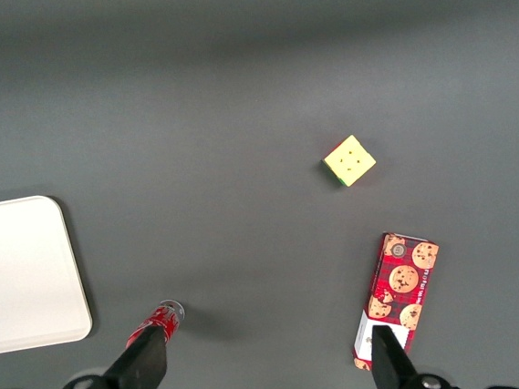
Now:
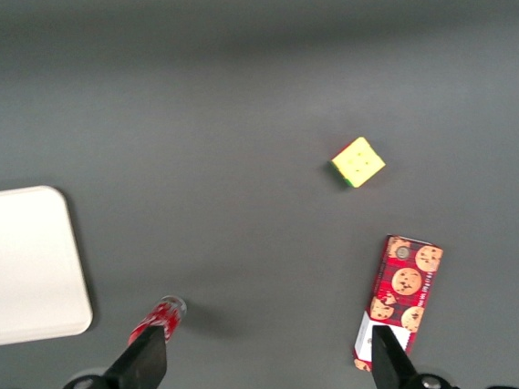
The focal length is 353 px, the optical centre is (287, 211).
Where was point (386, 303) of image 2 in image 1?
[383, 302]
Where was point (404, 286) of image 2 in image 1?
[401, 284]
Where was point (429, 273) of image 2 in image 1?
[426, 270]
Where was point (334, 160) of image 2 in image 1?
[326, 160]
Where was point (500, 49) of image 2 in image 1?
[490, 41]
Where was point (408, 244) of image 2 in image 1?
[403, 241]
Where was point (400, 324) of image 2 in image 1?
[399, 322]
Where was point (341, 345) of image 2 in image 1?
[341, 345]
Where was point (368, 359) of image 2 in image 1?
[368, 358]
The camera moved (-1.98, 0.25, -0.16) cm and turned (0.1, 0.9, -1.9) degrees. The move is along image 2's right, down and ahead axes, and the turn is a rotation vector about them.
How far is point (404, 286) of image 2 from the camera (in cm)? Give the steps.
Match in image 1: (401, 284)
Lens distortion: small
Corrected for the turn = (401, 284) rotated by (-0.1, -0.9, 1.9) degrees = (392, 288)
Shift in x = 392 − 404 = -12 px
Pixels from centre = 392 − 287 = 105 px
Depth = (focal length × move right − pixels from centre × move ahead) ÷ shift = (353 × (-1.98) − 105 × (-0.16)) ÷ (-12) = (-698.94 − (-16.8)) ÷ (-12) = -682.14 ÷ (-12) = 56.8 cm
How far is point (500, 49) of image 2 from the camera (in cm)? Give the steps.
Match in image 1: (490, 41)
Lens distortion: small
Corrected for the turn = (490, 41) rotated by (-0.1, -0.9, 1.9) degrees = (488, 50)
Shift in x = 488 − 500 = -12 px
Pixels from centre = 488 − 287 = 201 px
Depth = (focal length × move right − pixels from centre × move ahead) ÷ shift = (353 × (-1.98) − 201 × (-0.16)) ÷ (-12) = (-698.94 − (-32.16)) ÷ (-12) = -666.78 ÷ (-12) = 55.6 cm
